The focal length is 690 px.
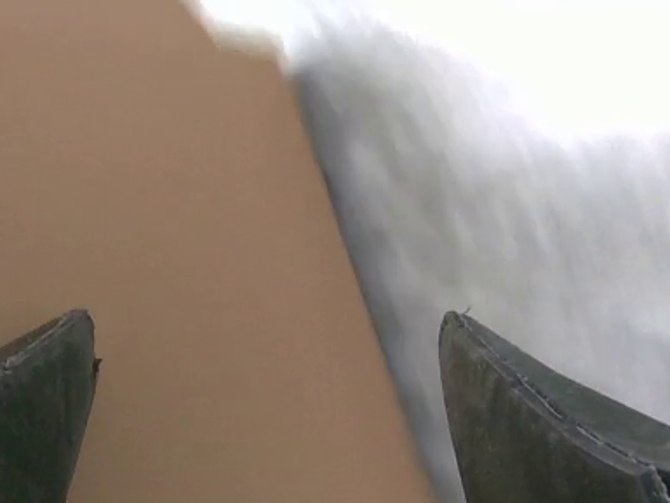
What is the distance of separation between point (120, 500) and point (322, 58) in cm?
17.8

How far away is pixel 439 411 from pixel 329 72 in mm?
132

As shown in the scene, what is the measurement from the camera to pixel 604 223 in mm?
209

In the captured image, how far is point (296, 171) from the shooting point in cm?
23.5

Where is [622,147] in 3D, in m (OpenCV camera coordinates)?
(0.084, -0.031, 0.205)

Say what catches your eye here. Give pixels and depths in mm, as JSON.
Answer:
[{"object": "cardboard panel", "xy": [16, 282], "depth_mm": 149}]

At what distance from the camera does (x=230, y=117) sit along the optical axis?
217 millimetres

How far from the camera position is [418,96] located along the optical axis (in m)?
0.242

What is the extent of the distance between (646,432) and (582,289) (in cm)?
13.4

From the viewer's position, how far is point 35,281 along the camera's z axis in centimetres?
15.3

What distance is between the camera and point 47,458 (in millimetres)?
117

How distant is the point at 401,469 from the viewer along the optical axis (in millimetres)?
230

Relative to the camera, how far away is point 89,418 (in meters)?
0.152

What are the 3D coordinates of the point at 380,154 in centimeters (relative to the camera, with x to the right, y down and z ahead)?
(1.6, -3.6, 25.2)

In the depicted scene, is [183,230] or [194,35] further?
[194,35]

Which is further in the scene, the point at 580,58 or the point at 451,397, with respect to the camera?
the point at 580,58

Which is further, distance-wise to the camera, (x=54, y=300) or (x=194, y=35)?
(x=194, y=35)

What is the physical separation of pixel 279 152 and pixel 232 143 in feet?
0.071
